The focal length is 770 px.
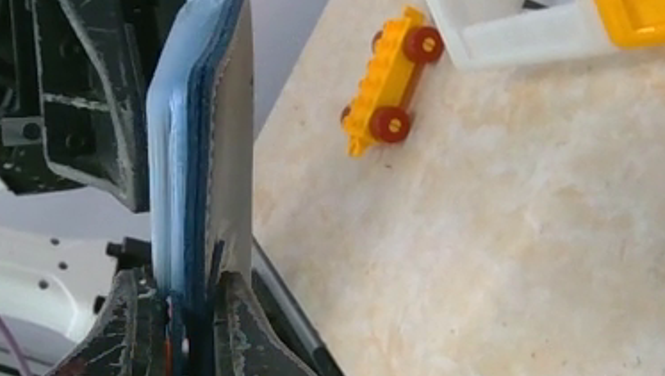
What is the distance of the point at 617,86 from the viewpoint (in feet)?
1.41

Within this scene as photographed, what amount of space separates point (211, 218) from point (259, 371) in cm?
3.3

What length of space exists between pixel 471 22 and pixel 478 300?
0.558ft

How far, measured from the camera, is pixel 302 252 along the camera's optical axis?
25.45 inches

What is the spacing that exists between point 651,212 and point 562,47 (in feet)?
0.33

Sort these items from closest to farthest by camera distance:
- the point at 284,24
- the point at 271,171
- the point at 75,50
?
the point at 75,50 < the point at 271,171 < the point at 284,24

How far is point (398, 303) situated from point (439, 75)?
0.17m

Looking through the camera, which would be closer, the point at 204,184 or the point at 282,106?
the point at 204,184

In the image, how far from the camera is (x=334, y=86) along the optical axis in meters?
0.71

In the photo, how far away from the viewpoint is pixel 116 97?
20.7 centimetres

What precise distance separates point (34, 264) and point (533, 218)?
32.3 cm

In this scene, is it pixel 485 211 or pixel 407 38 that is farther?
pixel 407 38

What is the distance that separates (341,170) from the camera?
0.64 meters

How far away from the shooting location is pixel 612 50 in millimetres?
403

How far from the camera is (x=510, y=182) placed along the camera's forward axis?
0.47 metres

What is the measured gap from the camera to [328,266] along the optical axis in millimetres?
603

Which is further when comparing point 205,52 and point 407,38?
point 407,38

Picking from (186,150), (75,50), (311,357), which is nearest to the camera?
(186,150)

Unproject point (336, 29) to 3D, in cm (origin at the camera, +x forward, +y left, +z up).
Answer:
(75.1, -0.1, 15.3)

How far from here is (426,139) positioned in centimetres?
55.7

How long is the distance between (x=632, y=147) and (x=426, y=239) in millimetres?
149

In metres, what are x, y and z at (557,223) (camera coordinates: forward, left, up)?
(0.430, -0.116, -0.019)

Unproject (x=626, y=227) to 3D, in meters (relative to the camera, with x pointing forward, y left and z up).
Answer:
(0.393, -0.138, -0.019)
